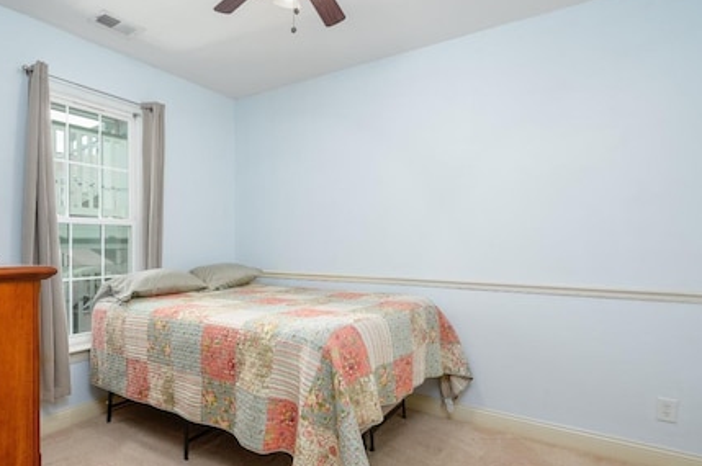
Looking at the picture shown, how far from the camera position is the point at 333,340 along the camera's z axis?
1.70 meters

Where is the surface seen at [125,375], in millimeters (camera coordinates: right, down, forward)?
(-1315, 826, 2230)

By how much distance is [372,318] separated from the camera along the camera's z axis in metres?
2.06

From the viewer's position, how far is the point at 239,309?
223 centimetres

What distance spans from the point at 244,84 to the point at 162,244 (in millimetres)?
1516

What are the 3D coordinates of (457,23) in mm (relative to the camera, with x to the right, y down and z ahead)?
(616, -1271, 2719)

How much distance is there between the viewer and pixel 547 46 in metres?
2.67

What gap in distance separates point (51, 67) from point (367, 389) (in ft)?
8.62

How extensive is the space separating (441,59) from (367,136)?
0.69m

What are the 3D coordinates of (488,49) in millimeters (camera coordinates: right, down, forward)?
(824, -1139, 2811)

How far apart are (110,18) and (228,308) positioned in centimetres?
186

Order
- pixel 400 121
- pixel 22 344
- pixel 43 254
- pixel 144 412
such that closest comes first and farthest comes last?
1. pixel 22 344
2. pixel 43 254
3. pixel 144 412
4. pixel 400 121

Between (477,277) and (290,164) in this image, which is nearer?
(477,277)

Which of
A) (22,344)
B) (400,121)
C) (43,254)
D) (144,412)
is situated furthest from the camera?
(400,121)

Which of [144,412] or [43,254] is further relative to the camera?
[144,412]

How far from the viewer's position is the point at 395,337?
7.22 feet

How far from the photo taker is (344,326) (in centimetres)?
182

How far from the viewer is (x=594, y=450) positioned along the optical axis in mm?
2430

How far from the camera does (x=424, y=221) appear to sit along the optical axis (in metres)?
2.96

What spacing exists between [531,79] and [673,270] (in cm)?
128

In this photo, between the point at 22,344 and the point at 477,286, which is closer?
the point at 22,344

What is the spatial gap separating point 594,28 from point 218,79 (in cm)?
254

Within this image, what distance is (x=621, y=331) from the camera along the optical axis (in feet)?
8.02
